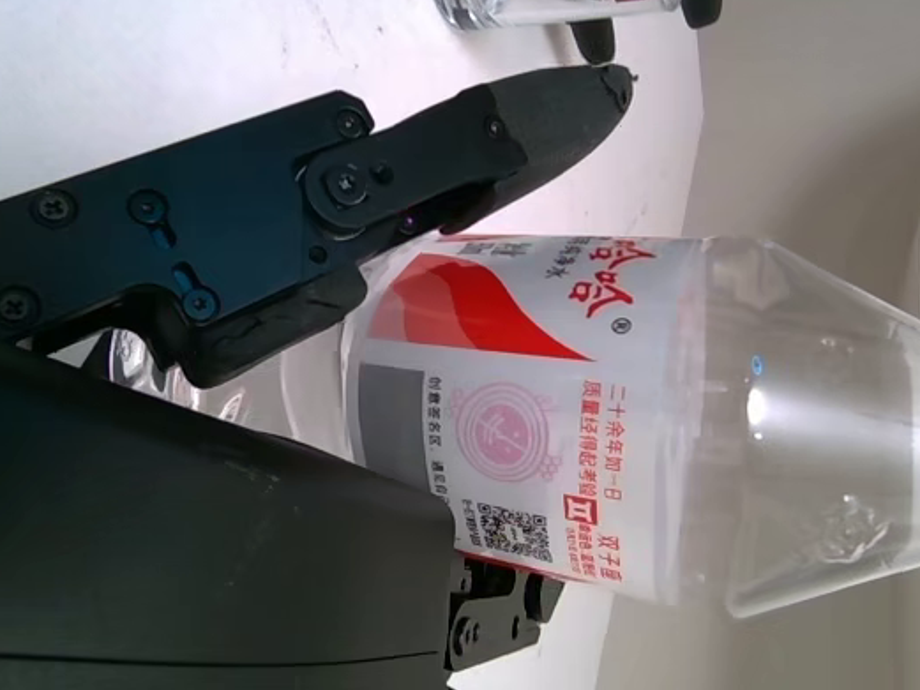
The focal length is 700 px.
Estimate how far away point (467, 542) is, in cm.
11.9
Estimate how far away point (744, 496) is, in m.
0.099
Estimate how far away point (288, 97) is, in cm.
19.5
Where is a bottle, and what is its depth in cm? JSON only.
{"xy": [663, 420], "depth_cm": 9.8}
